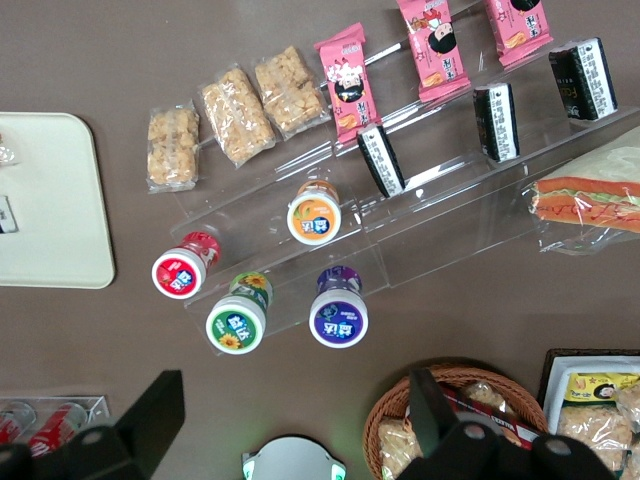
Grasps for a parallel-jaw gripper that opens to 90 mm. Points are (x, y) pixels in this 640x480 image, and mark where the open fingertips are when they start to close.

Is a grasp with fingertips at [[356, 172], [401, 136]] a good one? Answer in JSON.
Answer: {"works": true}

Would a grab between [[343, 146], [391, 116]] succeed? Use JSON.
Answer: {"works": true}

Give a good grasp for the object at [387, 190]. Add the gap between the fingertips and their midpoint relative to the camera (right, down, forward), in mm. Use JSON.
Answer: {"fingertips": [[358, 169], [401, 148]], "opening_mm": 51, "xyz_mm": [60, -89, 418]}

